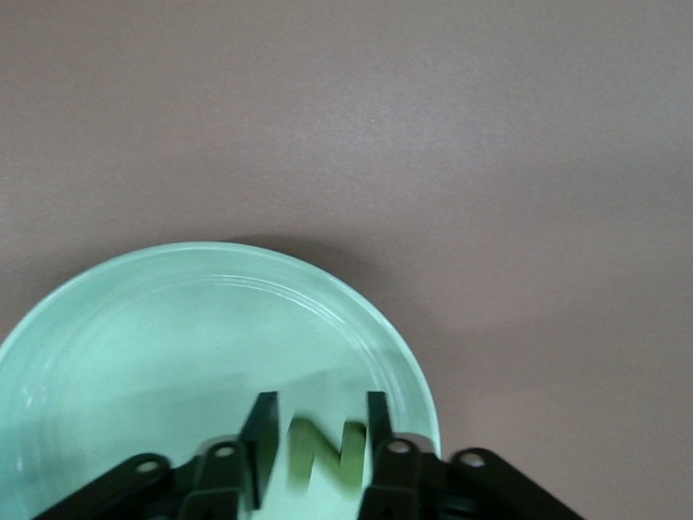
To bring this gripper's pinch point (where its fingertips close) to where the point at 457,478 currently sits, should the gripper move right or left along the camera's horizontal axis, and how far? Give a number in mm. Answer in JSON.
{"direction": "right", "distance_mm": 38}

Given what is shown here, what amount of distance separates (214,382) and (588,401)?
189 millimetres

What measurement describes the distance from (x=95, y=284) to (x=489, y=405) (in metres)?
0.191

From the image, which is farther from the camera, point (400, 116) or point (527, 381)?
point (527, 381)

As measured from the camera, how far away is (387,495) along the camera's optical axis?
0.293ft

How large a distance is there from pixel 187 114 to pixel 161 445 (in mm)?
155

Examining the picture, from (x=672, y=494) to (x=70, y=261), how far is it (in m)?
0.330

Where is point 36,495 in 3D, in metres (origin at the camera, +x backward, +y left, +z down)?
(-0.189, 0.142, 0.106)

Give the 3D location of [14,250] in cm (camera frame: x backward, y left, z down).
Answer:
(-18.5, 14.9, -0.5)

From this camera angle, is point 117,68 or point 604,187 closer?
point 117,68

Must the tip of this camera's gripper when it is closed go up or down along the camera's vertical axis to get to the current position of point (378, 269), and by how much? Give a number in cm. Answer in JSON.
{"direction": "up", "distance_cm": 5.6}

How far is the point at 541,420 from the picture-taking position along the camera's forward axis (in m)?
0.216

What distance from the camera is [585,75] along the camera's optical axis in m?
0.193

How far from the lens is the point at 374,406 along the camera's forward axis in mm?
145

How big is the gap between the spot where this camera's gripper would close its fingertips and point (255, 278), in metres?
0.065

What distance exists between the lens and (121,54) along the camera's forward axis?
177 millimetres

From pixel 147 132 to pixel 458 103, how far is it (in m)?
0.139

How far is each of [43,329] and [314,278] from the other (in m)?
0.114

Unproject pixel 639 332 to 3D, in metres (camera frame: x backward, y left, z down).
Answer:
(-0.213, -0.149, 0.036)

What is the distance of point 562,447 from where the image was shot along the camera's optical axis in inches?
8.61

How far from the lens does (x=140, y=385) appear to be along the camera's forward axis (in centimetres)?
19.4

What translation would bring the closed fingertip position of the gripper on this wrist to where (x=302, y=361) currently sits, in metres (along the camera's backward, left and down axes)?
(-0.034, 0.011, -0.013)

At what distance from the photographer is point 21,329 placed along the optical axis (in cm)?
16.4

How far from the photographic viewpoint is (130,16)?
0.575 feet

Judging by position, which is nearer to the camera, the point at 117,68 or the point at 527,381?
the point at 117,68
